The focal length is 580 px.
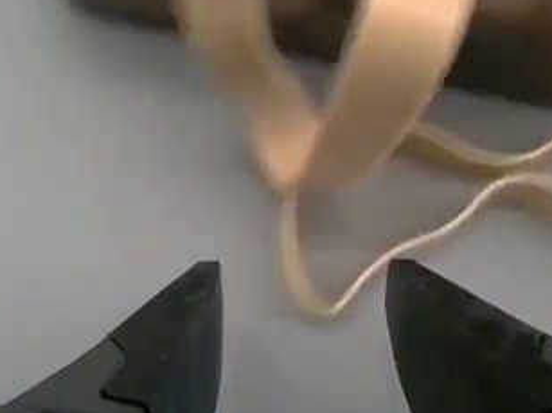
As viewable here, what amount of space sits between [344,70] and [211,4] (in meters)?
0.030

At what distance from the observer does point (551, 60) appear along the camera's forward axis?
0.492ft

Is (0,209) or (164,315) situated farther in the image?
(0,209)

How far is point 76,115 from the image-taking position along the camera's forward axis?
0.169 m

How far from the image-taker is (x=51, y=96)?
0.560 ft

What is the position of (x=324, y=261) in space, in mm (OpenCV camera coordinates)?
(13, 15, 159)

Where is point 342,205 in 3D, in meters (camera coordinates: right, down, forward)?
(0.018, 0.000, 0.163)

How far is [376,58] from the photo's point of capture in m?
0.099

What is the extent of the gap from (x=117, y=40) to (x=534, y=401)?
154 mm

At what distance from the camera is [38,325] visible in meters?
0.153

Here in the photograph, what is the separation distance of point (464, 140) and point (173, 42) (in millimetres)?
91

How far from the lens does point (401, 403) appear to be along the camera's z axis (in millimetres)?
150

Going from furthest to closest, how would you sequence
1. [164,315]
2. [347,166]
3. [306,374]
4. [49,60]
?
[49,60] → [306,374] → [347,166] → [164,315]

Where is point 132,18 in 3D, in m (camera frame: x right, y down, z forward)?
(-0.044, -0.057, 0.176)

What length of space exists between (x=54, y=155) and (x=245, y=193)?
56 millimetres

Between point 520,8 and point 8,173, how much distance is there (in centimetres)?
14.0

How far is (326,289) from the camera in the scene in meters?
0.157

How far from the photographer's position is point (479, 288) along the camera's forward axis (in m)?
0.158

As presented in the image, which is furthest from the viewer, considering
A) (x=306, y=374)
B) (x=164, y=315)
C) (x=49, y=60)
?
(x=49, y=60)

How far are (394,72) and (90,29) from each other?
0.373 ft

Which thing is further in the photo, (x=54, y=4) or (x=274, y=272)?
(x=54, y=4)

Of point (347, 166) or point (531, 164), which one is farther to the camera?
point (531, 164)

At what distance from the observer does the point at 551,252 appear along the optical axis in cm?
16.1
